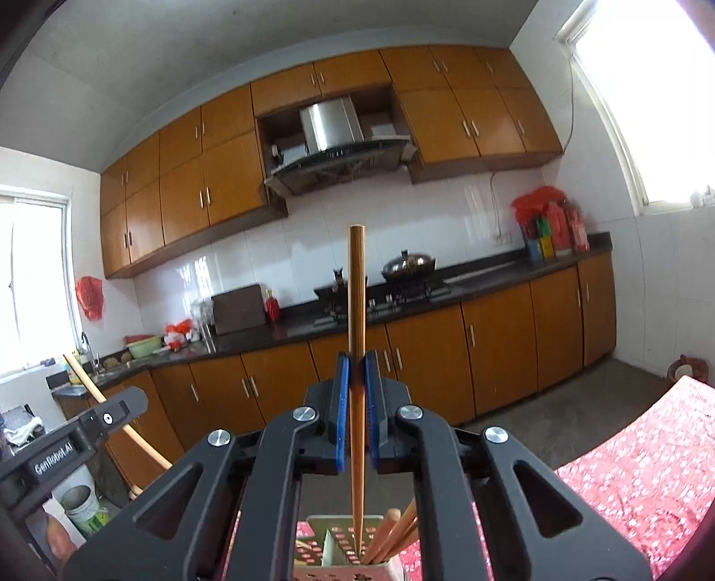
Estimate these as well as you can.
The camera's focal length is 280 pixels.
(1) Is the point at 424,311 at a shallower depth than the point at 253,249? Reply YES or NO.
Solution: YES.
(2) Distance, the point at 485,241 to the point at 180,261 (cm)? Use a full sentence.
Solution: Taking depth into account, the point at 485,241 and the point at 180,261 are 236 cm apart.
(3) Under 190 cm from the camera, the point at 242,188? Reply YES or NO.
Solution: YES.
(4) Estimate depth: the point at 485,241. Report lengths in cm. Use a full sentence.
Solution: Seen from the camera, the point at 485,241 lies at a depth of 179 cm.
